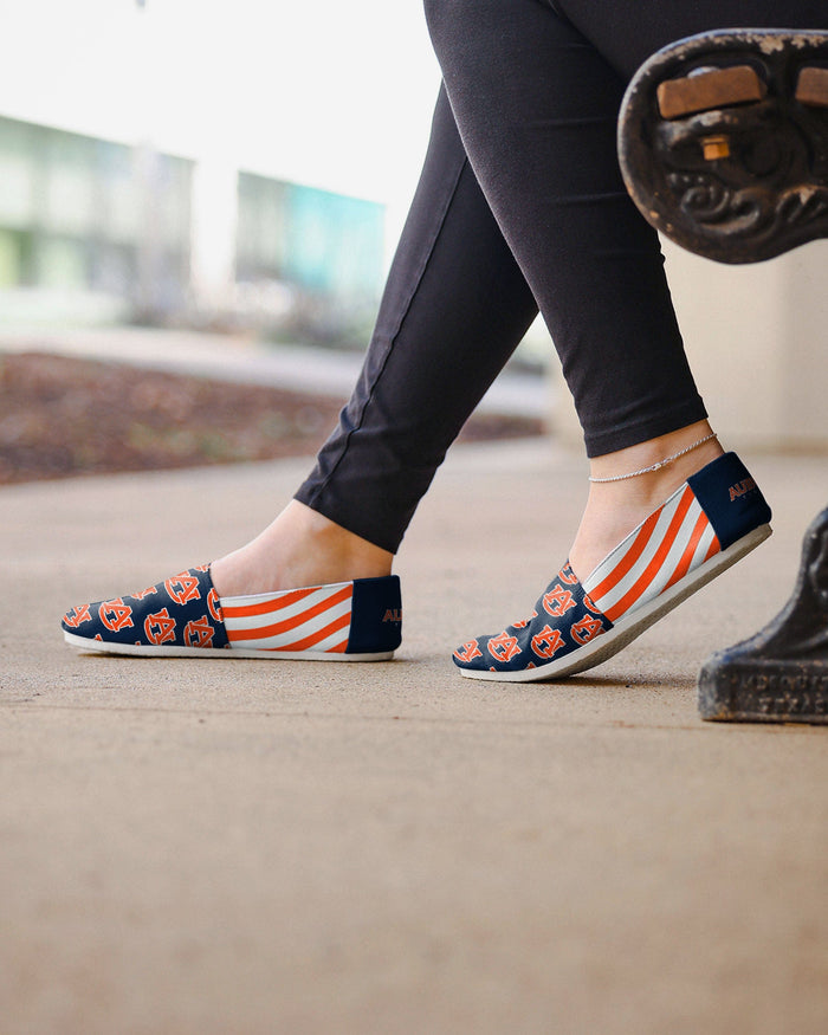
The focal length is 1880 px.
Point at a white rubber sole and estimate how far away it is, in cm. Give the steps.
Pixel: (214, 653)
Edges: (70, 646), (389, 660)
Size in the image = √((389 - 70)² + (660 - 646)²) = 319 px
True size ≈ 24.0 cm
Distance = focal length × true size / size in the image = 1880 × 24.0 / 319 = 141.4 cm
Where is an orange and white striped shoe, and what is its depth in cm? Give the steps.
Pixel: (244, 621)
Edges: (62, 623), (400, 619)
Size in the image = √((400 - 62)² + (623 - 619)²) = 338 px
True size ≈ 25.5 cm
Distance = focal length × true size / size in the image = 1880 × 25.5 / 338 = 141.8 cm
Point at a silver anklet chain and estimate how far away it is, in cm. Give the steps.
Pixel: (659, 463)
Edges: (590, 480), (715, 437)
Size in the image = √((715 - 590)² + (480 - 437)²) = 132 px
True size ≈ 8.8 cm
Distance = focal length × true size / size in the image = 1880 × 8.8 / 132 = 125.3 cm
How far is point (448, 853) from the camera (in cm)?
96.1
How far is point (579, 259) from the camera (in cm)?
124.7
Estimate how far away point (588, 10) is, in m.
1.208
